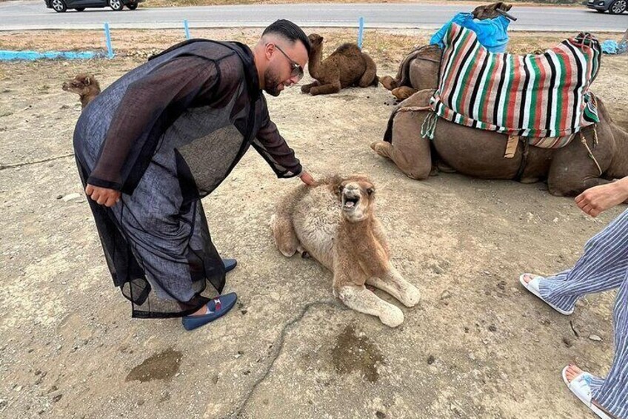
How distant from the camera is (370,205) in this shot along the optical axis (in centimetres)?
275

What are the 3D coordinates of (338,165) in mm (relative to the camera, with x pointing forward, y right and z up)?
(5207, 318, 570)

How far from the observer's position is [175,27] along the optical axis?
15188 mm

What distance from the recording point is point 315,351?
106 inches

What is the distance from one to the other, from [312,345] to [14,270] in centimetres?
271

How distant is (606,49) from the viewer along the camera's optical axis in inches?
435

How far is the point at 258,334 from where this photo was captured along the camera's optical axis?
2.83 m

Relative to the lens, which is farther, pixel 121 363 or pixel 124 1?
pixel 124 1

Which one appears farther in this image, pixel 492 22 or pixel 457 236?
pixel 492 22

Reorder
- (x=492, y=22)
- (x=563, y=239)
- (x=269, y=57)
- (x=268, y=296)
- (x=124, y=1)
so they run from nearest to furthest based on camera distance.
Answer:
(x=269, y=57) < (x=268, y=296) < (x=563, y=239) < (x=492, y=22) < (x=124, y=1)

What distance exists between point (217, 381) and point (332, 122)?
4889mm

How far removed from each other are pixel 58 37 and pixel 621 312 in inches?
641

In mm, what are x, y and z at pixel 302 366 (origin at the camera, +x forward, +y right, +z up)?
(2588, -73, -1001)

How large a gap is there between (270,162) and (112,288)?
63.9 inches

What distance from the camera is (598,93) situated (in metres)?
7.45

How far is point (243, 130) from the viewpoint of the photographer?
2371 mm

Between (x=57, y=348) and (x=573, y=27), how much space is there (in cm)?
1880

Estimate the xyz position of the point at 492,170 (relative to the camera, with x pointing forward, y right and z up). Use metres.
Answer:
(4.53, 1.99, 0.44)

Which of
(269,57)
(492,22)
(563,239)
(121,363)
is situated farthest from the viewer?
(492,22)

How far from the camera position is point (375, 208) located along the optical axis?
4266mm

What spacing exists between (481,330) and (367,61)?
22.0ft

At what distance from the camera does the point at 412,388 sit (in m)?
2.45

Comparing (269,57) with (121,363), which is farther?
(121,363)
